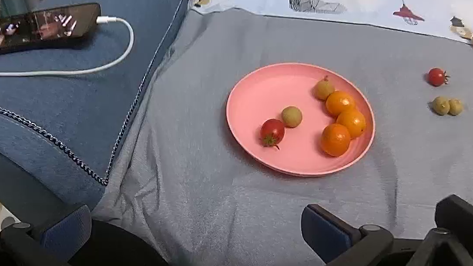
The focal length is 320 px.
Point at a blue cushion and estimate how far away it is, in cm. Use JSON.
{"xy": [62, 129], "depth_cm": 28.7}
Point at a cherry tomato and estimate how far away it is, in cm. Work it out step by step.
Position in the image: (273, 129)
Edges: (272, 119), (272, 146)
Size in pixels = 146 - 119 = 27 px
Actual size ≈ 3.4 cm
Depth = focal length * actual size / size in pixels = 320 * 3.4 / 27 = 40.3 cm
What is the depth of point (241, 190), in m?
0.36
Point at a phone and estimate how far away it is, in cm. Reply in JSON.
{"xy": [62, 26], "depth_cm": 33.3}
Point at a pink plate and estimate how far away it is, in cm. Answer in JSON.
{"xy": [266, 91], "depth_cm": 45.0}
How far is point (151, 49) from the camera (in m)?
0.48
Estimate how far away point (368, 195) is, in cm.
33.1
